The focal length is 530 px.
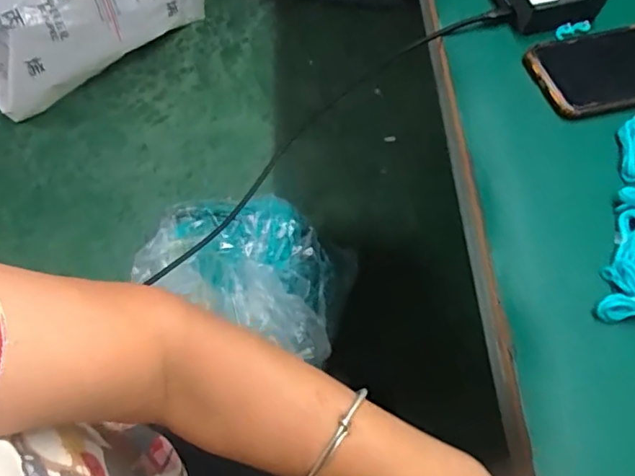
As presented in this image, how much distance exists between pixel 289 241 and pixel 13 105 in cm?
98.1

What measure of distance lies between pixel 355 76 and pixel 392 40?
135mm

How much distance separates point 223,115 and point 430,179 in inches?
23.78

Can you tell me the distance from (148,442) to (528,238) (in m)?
0.347

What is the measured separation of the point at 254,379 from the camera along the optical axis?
0.298 m

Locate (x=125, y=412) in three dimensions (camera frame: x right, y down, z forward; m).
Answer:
(-0.105, 0.095, 0.288)

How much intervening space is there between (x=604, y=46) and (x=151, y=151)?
3.658ft

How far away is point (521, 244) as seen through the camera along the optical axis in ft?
1.331

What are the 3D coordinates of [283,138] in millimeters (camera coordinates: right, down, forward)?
(-89, -255, 1339)

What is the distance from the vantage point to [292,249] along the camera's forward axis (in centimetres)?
102.8

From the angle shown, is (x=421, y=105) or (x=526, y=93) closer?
(x=526, y=93)

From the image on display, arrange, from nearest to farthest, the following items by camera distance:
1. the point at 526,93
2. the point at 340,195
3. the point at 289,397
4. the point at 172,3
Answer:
the point at 289,397, the point at 526,93, the point at 340,195, the point at 172,3

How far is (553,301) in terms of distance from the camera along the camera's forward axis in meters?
0.396

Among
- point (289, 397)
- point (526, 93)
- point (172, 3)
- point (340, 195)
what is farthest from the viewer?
point (172, 3)

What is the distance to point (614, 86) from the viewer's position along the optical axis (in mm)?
477

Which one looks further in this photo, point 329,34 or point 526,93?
point 329,34

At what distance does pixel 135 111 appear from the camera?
1.408 meters

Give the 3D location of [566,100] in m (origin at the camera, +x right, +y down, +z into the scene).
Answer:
(0.208, -0.118, 0.474)

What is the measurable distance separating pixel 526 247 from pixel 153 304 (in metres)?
0.265

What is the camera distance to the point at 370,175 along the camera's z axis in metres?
1.275

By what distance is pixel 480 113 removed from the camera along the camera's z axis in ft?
1.538

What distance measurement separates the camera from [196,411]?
29.9 cm
